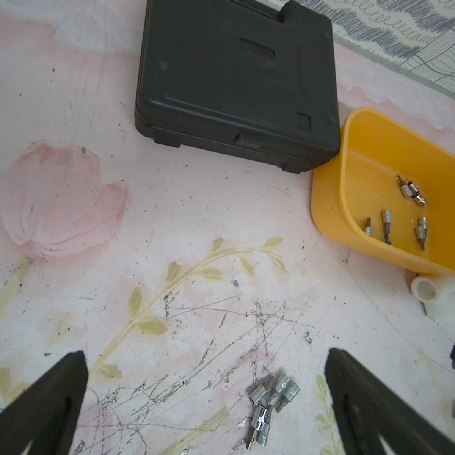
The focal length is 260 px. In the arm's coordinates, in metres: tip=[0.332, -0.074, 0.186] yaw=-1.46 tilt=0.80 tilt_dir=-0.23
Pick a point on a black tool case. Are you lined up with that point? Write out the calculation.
Black tool case: pixel (237, 86)
Where the gripper would land if it went straight down: (151, 325)
Error right in the picture ≈ 0.065 m
Error up in the picture ≈ 0.214 m
Picture right, in the arm's axes = (cos(yaw), sin(yaw)) = (cos(-1.46), sin(-1.46)) = (0.111, -0.994)
Picture up, in the arm's axes = (-sin(yaw), cos(yaw)) = (0.994, 0.111)
Move = error right * picture right + error up * picture up = 0.065 * (0.111, -0.994) + 0.214 * (0.994, 0.111) = (0.220, -0.041) m
Target = tip + move = (0.332, -0.074) + (0.220, -0.041) = (0.552, -0.115) m
Distance to move = sqrt(0.220^2 + (-0.041)^2) = 0.224 m
Lined up (within 0.02 m)? 0.224 >= 0.02, so no
